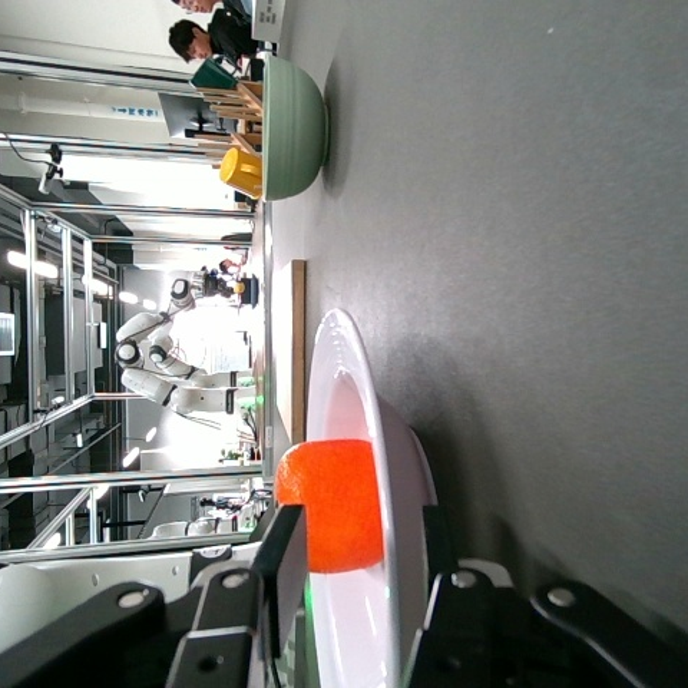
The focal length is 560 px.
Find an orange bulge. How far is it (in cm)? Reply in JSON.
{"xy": [326, 476], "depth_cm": 22.6}
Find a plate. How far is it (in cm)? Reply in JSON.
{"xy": [370, 609], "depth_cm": 28.7}
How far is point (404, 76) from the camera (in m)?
0.270
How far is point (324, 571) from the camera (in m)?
0.229
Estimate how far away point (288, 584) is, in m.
0.144
